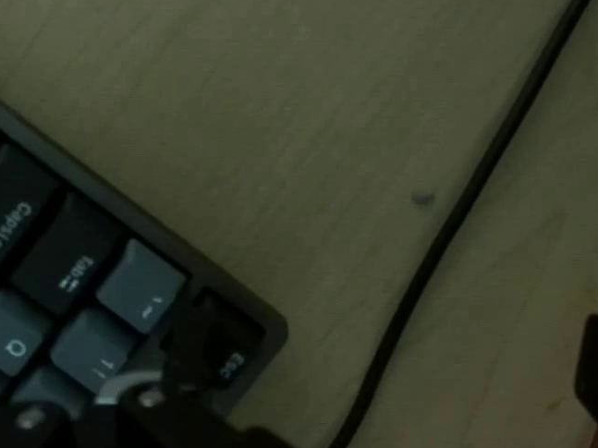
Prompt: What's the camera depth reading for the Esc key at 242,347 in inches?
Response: About 6.6 inches

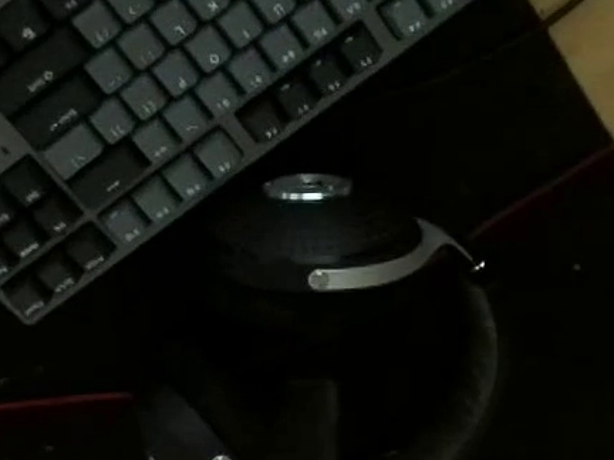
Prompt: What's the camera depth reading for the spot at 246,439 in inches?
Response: About 20.8 inches

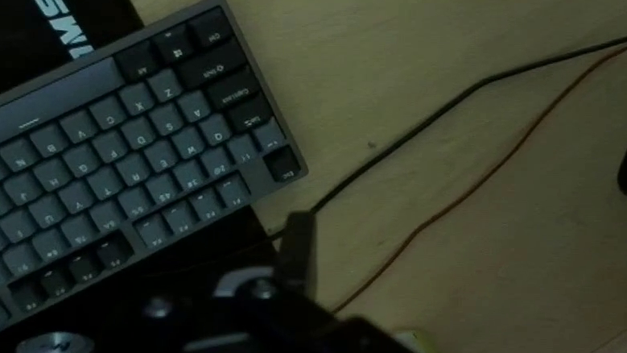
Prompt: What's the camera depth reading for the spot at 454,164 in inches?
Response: About 18.4 inches

